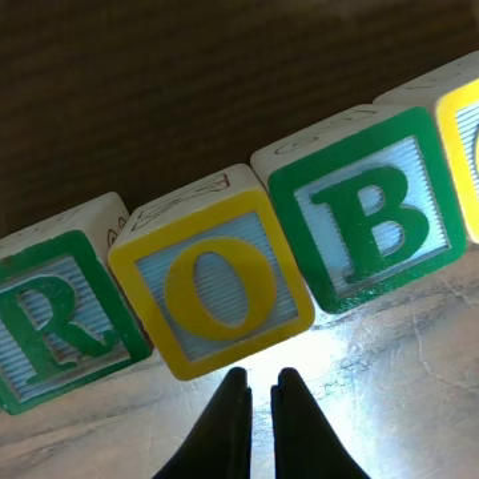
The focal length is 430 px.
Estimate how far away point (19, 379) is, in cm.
7.8
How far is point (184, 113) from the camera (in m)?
0.096
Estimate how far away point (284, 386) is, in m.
0.083
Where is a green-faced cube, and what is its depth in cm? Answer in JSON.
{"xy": [354, 174], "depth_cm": 7.4}
